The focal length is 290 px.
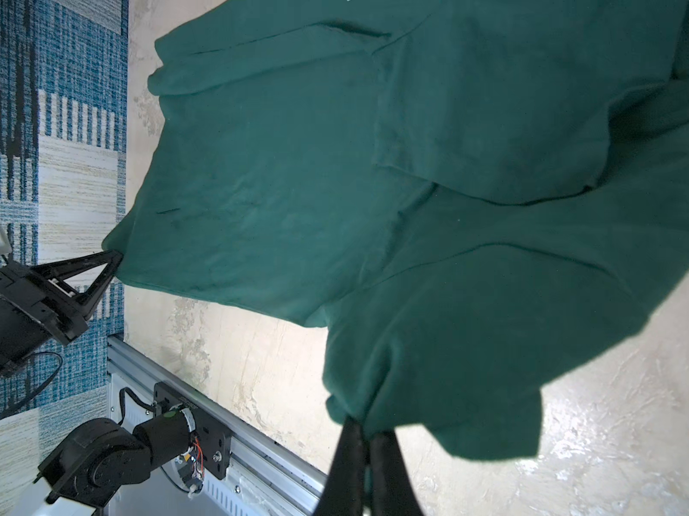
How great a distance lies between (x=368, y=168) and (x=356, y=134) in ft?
0.117

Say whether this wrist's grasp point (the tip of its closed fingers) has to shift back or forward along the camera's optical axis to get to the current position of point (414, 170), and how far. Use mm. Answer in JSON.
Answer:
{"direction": "forward", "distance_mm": 147}

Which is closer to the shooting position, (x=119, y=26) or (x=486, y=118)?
(x=486, y=118)

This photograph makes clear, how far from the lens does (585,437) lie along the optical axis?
191mm

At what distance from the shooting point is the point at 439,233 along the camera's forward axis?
0.732ft

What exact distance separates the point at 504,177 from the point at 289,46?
257 mm

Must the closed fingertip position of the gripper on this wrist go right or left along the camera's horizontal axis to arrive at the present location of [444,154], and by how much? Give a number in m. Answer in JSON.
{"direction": "right", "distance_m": 0.074}

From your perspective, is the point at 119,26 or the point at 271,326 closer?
the point at 271,326

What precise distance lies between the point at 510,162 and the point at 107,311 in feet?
2.563

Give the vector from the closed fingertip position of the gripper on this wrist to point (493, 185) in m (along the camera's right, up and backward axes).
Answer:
(0.105, 0.100, -0.113)

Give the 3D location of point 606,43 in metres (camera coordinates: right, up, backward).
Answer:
(0.164, 0.126, -0.169)

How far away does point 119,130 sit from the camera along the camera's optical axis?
62.3 centimetres

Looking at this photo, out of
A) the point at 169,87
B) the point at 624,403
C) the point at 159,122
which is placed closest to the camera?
the point at 624,403

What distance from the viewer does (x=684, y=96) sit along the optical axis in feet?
0.485

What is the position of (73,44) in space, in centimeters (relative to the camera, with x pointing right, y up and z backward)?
(-48.1, 35.9, -55.3)

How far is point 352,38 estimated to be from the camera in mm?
267

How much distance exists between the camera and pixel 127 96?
566 millimetres

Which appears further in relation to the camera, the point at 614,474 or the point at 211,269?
the point at 211,269

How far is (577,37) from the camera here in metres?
0.177

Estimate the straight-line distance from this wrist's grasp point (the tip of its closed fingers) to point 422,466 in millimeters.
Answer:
219

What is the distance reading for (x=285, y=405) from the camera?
0.359 metres

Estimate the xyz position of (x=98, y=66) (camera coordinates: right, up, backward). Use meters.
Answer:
(-0.464, 0.341, -0.584)

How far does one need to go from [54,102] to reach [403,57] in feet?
2.096

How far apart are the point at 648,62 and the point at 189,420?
604mm

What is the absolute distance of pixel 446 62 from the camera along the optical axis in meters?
0.219

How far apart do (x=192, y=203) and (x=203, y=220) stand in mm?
35

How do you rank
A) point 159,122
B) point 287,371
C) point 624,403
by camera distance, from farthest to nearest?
point 159,122
point 287,371
point 624,403
